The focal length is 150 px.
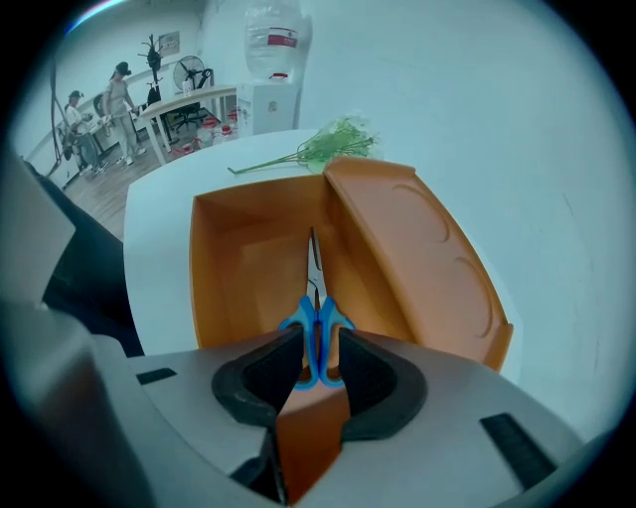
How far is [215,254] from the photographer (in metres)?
0.127

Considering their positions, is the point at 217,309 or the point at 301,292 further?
the point at 301,292

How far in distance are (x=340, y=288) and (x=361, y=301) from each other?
0.024m

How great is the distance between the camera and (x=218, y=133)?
0.772 m

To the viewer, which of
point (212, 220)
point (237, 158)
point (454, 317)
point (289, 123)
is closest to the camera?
point (454, 317)

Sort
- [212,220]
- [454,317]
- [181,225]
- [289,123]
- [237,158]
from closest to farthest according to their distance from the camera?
[454,317], [212,220], [181,225], [237,158], [289,123]

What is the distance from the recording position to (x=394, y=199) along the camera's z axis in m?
0.140

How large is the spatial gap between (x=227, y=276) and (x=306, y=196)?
0.109m

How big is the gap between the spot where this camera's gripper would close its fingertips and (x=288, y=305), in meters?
0.030

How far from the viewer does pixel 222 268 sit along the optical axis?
13.0 cm

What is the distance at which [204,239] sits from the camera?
0.108 m

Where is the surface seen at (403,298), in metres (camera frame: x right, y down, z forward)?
(0.058, 0.031, 0.094)

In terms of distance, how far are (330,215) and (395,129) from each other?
551 millimetres

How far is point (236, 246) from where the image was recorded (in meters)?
0.141

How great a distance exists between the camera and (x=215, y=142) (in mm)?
786

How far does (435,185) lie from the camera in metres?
0.420

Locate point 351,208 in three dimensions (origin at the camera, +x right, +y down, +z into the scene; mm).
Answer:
(26, -37, 120)

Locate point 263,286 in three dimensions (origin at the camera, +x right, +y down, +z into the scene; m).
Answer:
(-0.051, 0.030, 0.131)

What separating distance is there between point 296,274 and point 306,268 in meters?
0.011

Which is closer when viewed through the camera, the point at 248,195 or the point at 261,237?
the point at 248,195

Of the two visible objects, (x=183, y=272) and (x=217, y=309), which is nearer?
(x=217, y=309)

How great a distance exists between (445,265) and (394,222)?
0.063 m

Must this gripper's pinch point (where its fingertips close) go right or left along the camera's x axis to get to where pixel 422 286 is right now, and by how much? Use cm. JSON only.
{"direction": "right", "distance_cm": 8.6}

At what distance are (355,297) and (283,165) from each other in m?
0.228

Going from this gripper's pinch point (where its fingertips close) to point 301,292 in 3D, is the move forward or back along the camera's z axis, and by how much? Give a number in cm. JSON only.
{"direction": "forward", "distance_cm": 2.6}

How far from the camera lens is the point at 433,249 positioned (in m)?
0.120

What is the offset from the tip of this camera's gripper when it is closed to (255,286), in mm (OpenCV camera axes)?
(-51, -23, 23)
